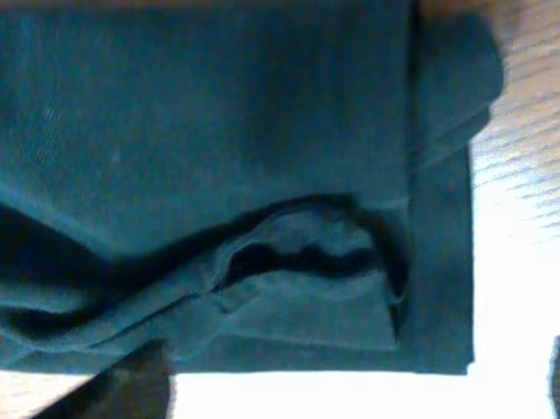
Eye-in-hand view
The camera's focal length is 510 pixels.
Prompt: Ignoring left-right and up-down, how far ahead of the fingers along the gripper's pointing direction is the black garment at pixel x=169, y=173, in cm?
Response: Looking down the gripper's axis, the fingertips are behind the black garment at pixel x=169, y=173 by 5.6 centimetres.

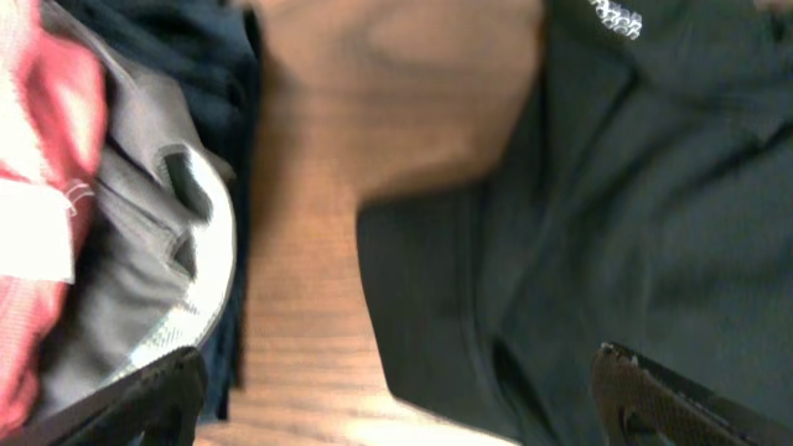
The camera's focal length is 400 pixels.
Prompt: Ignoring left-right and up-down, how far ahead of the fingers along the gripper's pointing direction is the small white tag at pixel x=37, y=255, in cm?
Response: Looking down the gripper's axis, the fingertips are behind the small white tag at pixel x=37, y=255 by 5.4 centimetres.

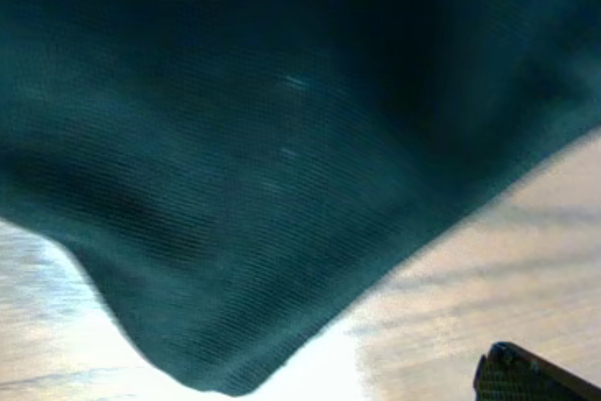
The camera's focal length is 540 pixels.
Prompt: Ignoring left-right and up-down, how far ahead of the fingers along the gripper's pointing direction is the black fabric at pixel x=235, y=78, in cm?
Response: Looking down the gripper's axis, the fingertips are behind the black fabric at pixel x=235, y=78 by 2.3 centimetres.

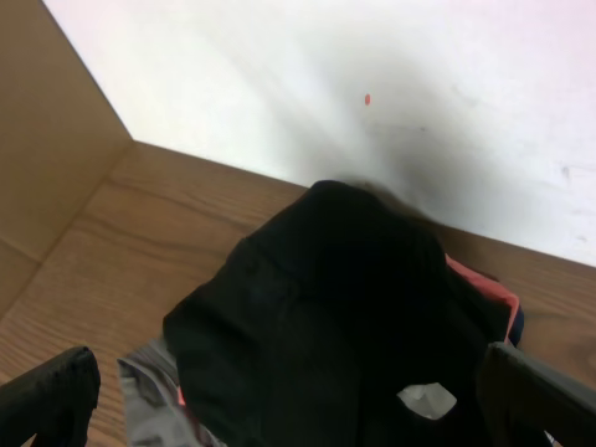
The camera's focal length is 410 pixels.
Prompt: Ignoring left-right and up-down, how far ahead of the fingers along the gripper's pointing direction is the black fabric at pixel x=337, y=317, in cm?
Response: Looking down the gripper's axis, the fingertips are behind the black fabric at pixel x=337, y=317 by 15.7 centimetres.

